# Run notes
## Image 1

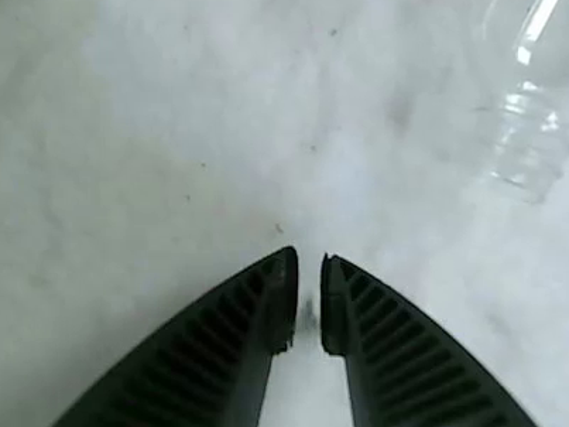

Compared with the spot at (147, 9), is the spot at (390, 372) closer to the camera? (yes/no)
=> yes
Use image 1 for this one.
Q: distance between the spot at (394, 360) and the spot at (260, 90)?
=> ~2.7 inches
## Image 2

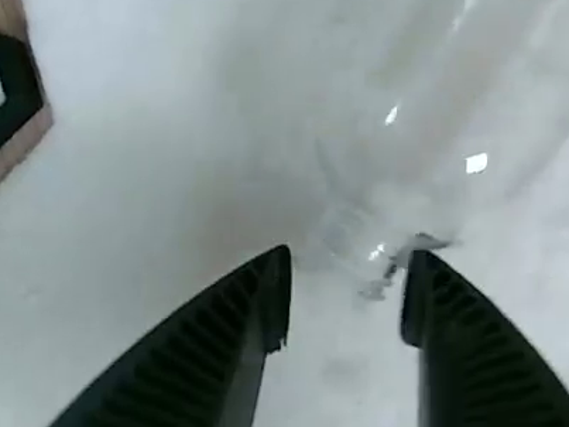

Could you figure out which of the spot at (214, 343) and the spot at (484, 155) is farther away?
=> the spot at (484, 155)
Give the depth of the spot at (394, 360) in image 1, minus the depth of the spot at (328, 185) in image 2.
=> -1.6 inches
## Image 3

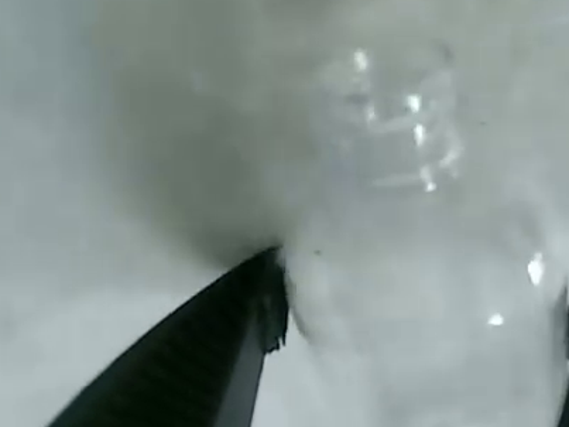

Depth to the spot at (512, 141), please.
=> ~5.2 inches
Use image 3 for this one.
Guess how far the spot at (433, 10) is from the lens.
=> ~4.6 inches
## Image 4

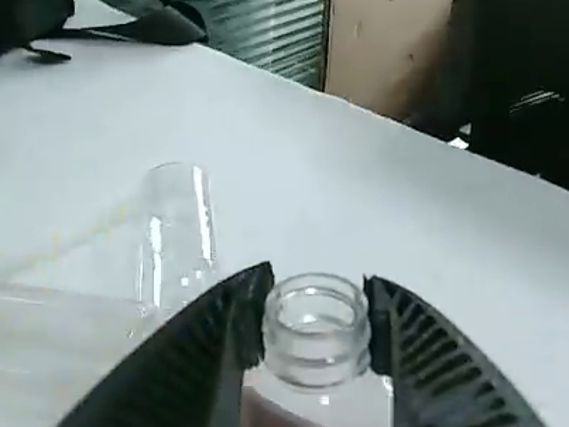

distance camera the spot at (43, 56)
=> ~20.5 inches
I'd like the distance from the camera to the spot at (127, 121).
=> ~17.5 inches
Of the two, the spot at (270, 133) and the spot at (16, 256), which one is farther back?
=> the spot at (270, 133)
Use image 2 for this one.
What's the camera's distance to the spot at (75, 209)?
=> ~5.7 inches
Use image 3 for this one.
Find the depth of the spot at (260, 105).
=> ~4.9 inches
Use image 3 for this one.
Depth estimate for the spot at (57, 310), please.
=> ~5.6 inches
